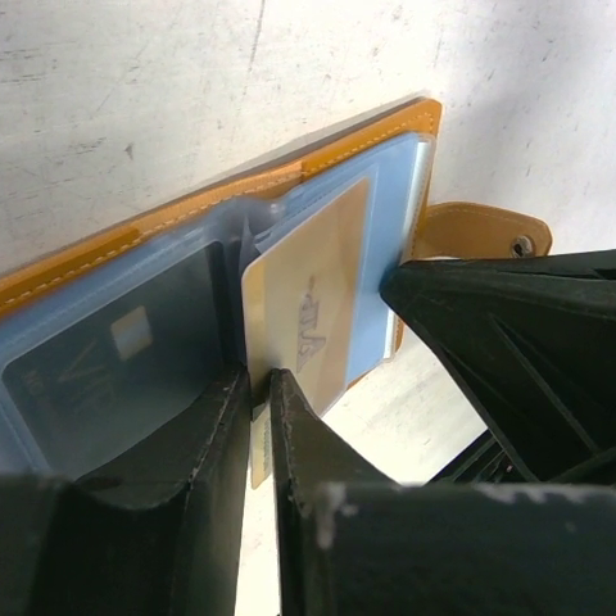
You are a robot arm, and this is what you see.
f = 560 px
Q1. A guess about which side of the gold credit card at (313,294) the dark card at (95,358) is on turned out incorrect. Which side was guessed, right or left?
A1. Right

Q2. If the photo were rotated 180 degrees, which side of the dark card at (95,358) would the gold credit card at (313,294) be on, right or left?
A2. Left

